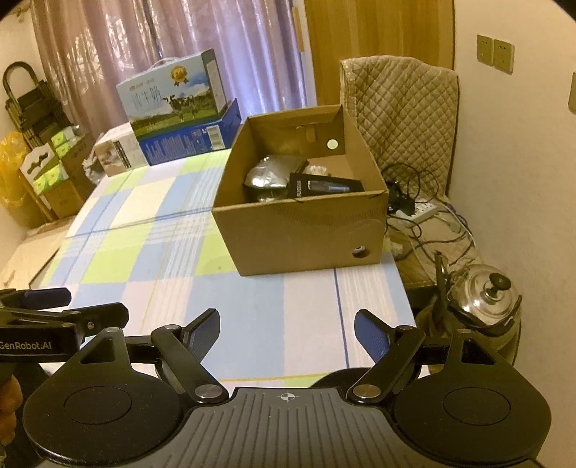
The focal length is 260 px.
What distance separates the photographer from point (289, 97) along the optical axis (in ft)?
4.86

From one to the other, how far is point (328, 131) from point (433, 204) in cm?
55.5

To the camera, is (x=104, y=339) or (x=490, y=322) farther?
(x=490, y=322)

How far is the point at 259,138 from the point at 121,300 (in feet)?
1.46

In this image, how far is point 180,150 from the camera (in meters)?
0.72

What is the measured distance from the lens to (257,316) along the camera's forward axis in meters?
0.36

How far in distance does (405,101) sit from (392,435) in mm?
918

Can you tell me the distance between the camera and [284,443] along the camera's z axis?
4.2 cm

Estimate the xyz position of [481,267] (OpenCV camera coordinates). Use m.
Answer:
(0.465, 0.041, 0.516)

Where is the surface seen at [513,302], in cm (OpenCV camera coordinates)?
(51.5, 11.7, 43.9)

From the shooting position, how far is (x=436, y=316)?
1.989 ft

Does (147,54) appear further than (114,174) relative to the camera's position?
Yes

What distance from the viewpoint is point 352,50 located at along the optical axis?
65.0 cm

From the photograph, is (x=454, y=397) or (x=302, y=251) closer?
(x=454, y=397)

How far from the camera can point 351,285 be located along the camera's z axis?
0.37 metres

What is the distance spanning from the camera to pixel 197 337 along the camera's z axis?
3.85 inches

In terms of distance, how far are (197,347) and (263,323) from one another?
26.5 cm

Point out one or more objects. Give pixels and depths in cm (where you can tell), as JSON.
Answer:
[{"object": "black box", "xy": [324, 187]}, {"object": "cardboard box", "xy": [302, 230], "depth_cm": 33.7}, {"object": "silver foil pouch", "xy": [269, 173], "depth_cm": 47.4}, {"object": "steel kettle", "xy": [484, 299], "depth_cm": 46.0}]
